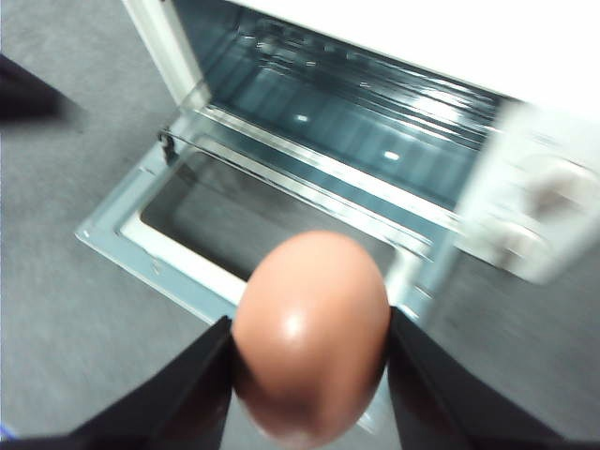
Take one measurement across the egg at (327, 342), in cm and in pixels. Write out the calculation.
True size ≈ 3.9 cm
Opposite edges: (231, 329), (385, 350)
Size in pixels = √((385 - 231)² + (350 - 329)²) = 155 px
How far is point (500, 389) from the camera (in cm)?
32.9
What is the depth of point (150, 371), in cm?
35.6
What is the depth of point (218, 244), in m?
0.406
